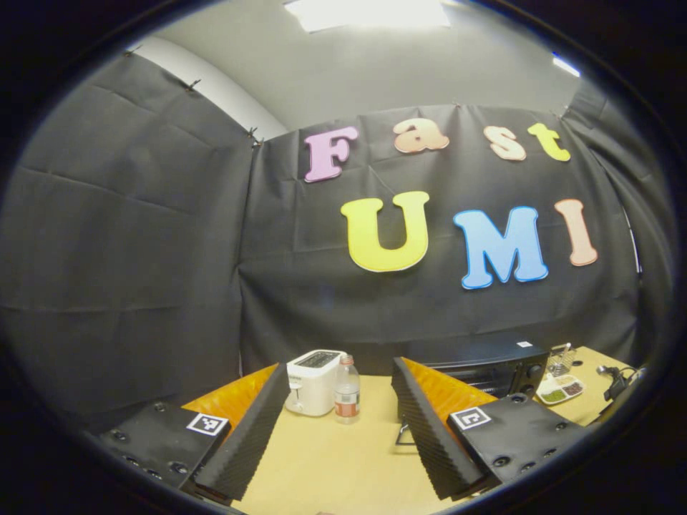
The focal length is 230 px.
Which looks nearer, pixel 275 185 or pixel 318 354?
pixel 318 354

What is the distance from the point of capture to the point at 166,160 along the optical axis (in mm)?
650

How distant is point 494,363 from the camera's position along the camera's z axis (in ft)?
1.164

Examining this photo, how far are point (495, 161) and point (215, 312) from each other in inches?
54.26

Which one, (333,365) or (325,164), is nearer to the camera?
(333,365)

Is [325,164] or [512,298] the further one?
[325,164]

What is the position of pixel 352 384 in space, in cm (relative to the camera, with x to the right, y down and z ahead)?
(2.4, 32.9, 45.0)

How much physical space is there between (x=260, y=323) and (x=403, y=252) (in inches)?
27.25

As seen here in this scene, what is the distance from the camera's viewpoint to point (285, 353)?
908 mm

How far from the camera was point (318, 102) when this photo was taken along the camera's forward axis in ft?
7.175

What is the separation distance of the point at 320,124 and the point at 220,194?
0.758 meters

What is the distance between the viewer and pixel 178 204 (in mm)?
715

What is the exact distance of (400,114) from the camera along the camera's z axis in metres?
0.996

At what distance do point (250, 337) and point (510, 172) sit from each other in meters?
1.436

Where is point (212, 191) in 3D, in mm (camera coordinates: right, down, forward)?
(-600, -353, 897)

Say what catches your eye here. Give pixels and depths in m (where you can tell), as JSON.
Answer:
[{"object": "white toaster", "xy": [313, 371], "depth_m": 0.500}, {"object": "small bottle", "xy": [346, 389], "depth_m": 0.446}, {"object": "oven", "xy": [489, 357]}]

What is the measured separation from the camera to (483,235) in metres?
0.729

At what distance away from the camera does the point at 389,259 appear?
0.824m
